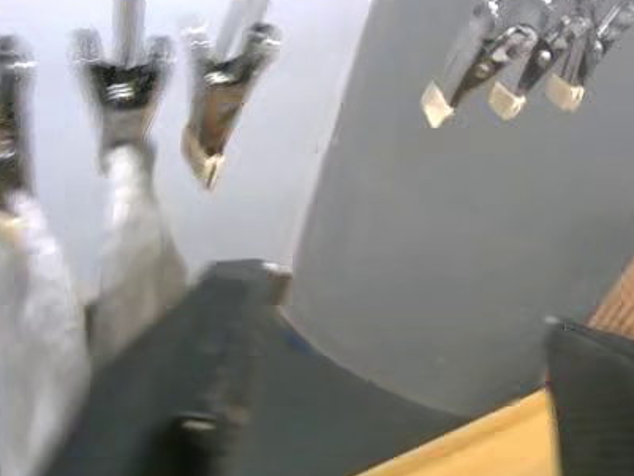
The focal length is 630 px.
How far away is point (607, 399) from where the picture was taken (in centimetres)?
7.6

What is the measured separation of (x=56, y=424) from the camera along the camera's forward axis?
11.6cm

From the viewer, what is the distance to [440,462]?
0.325 metres

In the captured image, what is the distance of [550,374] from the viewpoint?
9.1 centimetres

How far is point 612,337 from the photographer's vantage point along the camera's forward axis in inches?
3.38

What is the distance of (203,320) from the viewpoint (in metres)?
0.078

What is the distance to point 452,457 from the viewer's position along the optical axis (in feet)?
1.074

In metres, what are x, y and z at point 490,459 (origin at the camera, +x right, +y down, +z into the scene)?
(0.094, 0.120, 0.325)

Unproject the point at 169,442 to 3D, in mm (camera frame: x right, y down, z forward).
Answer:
(-15, 21, 64)

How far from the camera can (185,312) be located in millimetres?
80

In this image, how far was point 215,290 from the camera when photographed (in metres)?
0.086

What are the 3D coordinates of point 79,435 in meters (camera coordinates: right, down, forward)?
(-0.024, 0.020, 0.063)
